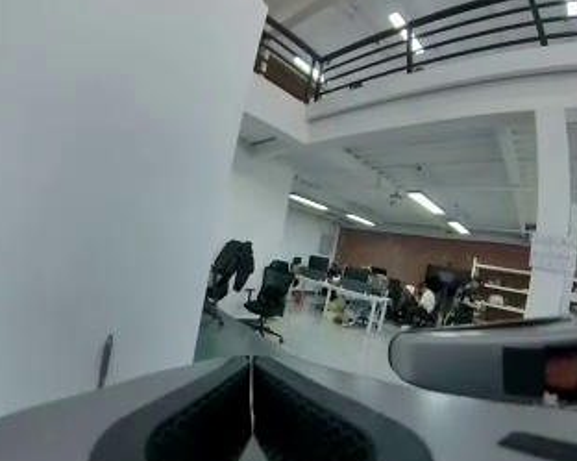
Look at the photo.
Input: Which is more close to camera, point column 276, row 102 or point column 76, row 204?
Output: point column 76, row 204
Input: What is the distance between point column 276, row 4 and point column 206, row 160, measured point to point in metres? Digits only.
Output: 5.15
Input: Next: depth of point column 411, row 243 minus depth of point column 289, row 32. [metres] Digits only.
Output: 3.88
Input: I wonder if point column 56, row 143 is further away from the camera than point column 276, row 4. (yes/no)
Output: No
